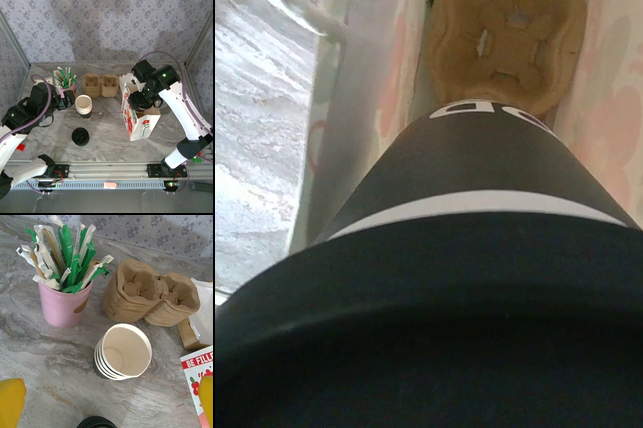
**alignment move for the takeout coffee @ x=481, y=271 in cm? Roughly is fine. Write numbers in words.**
left by zero centimetres; up by four centimetres

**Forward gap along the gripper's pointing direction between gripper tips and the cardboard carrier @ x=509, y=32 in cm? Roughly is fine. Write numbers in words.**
twenty-four centimetres

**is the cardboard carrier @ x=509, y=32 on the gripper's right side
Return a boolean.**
true

